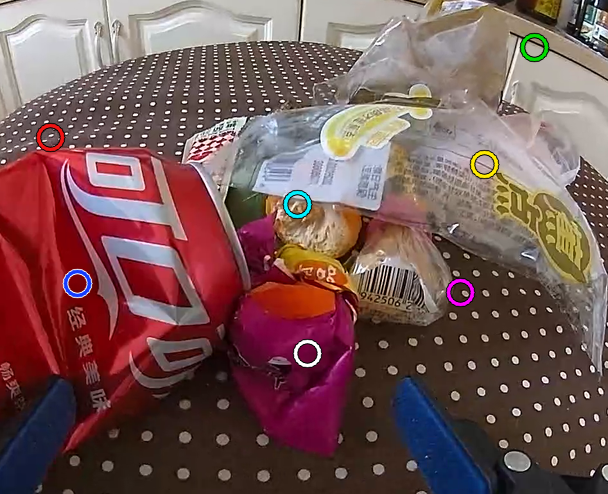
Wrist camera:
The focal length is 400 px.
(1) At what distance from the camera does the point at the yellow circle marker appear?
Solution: Looks like 0.142 metres.
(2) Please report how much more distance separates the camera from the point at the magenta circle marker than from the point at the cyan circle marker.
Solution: Estimated 0.027 metres.
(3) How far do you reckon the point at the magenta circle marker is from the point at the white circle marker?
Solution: I'd say 0.094 metres.
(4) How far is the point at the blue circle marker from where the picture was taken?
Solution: About 0.087 metres.
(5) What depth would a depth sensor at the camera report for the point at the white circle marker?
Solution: I'd say 0.106 metres.
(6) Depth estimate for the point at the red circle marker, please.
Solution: 0.226 metres.
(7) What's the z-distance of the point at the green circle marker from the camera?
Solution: It's about 0.585 metres away.
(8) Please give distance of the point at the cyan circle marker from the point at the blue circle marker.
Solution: It's about 0.081 metres.
